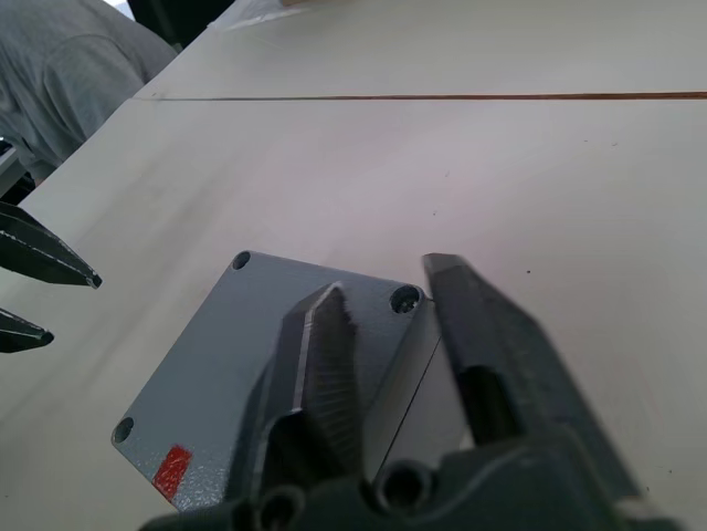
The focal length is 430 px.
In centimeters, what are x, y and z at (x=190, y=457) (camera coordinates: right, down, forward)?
(-4.0, 4.7, 10.4)

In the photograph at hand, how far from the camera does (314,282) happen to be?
122mm

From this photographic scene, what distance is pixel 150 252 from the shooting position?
0.26 meters

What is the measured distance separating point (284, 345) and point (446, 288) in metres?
0.04

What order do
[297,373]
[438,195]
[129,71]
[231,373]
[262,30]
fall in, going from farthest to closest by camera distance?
[129,71] → [262,30] → [438,195] → [231,373] → [297,373]

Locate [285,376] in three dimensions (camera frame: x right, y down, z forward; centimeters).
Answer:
(-1.2, 2.0, 7.6)

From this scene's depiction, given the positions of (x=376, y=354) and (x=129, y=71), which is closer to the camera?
(x=376, y=354)

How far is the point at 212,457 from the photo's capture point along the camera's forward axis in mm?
100

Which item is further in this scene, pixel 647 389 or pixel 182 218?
pixel 182 218

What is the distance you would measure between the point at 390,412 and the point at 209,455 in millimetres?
44

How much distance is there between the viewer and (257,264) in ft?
0.45

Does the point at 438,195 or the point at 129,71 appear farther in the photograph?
the point at 129,71

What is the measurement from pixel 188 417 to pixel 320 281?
0.05 m

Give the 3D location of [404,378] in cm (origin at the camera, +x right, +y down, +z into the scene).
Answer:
(1.2, 2.7, 10.0)

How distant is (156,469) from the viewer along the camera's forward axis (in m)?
0.11

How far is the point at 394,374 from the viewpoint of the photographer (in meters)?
0.10

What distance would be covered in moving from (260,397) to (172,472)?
0.159ft

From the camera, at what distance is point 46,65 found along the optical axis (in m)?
0.70

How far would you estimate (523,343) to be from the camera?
67 mm

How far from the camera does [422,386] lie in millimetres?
102

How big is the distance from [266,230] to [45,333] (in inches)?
4.08

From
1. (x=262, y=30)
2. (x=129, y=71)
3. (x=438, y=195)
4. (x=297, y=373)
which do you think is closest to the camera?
(x=297, y=373)
